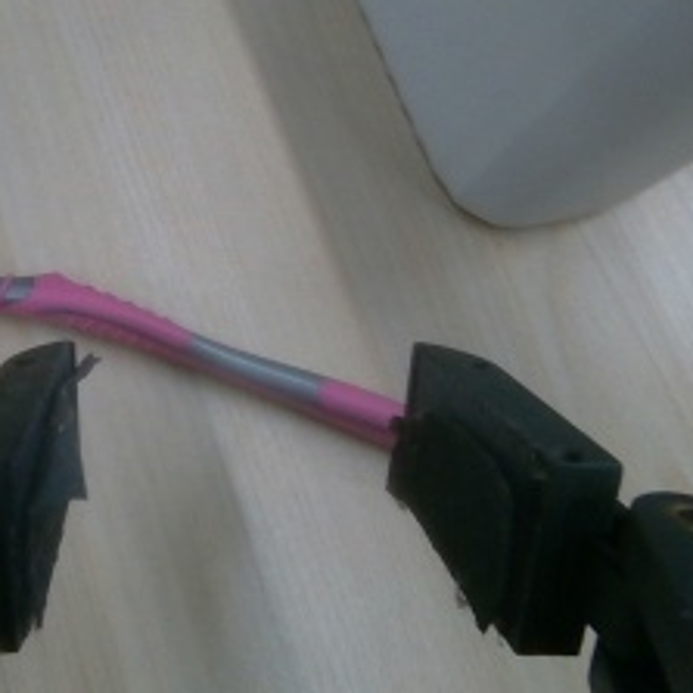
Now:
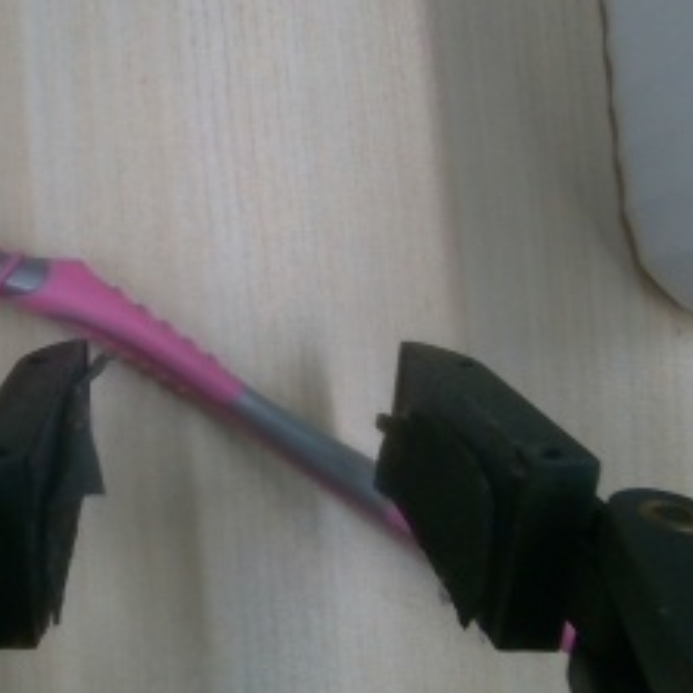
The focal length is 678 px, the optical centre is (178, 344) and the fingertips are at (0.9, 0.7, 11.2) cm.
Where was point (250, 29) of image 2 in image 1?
[139, 104]
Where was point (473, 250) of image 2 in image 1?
[336, 218]
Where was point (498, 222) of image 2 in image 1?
[348, 196]
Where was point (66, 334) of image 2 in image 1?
[55, 333]
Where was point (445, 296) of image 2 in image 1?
[325, 253]
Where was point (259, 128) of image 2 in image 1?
[161, 167]
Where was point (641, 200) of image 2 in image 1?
[439, 157]
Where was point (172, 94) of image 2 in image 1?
[94, 156]
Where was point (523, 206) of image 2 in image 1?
[363, 183]
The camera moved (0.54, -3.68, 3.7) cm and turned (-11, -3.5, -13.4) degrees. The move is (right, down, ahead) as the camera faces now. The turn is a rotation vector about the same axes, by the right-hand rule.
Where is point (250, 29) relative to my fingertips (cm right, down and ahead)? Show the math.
Same point in image 1: (139, 104)
Lens distortion: small
With the camera's turn undone = (139, 104) rotated by (11, 3.5, 13.4) degrees = (257, -52)
Shift in y = -52 − 29 = -81 px
Pixels from centre = -52 − 344 = -396 px
Depth = (focal length × move down − pixels from centre × move ahead) / shift = (678 × (-3.68) − (-396) × 3.7) / (-81) = (-2495.04 − (-1465.2)) / (-81) = -1029.84 / (-81) = 12.7 cm
Right of the camera = (x − centre x) × depth / focal length = (250 − 178) × 12.7 / 678 = 1.3 cm
Down from the camera = (y − centre y) × depth / focal length = (29 − 344) × 12.7 / 678 = -5.9 cm
From the fingertips = (right, down, depth) − fingertips = (1.3, -5.9, 12.7) − (0.9, 0.7, 11.2) = (0.4, -6.6, 1.5) cm
Between the fingers? no
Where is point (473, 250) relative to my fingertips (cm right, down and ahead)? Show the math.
Same point in image 1: (336, 218)
Lens distortion: small
With the camera's turn undone = (336, 218) rotated by (11, 3.5, 13.4) degrees = (432, 123)
Shift in y = 123 − 250 = -127 px
Pixels from centre = 123 − 344 = -221 px
Depth = (focal length × move down − pixels from centre × move ahead) / shift = (678 × (-3.68) − (-221) × 3.7) / (-127) = (-2495.04 − (-817.7)) / (-127) = -1677.34 / (-127) = 13.2 cm
Right of the camera = (x − centre x) × depth / focal length = (473 − 178) × 13.2 / 678 = 5.7 cm
Down from the camera = (y − centre y) × depth / focal length = (250 − 344) × 13.2 / 678 = -1.8 cm
From the fingertips = (right, down, depth) − fingertips = (5.7, -1.8, 13.2) − (0.9, 0.7, 11.2) = (4.8, -2.5, 2.0) cm
Between the fingers? no
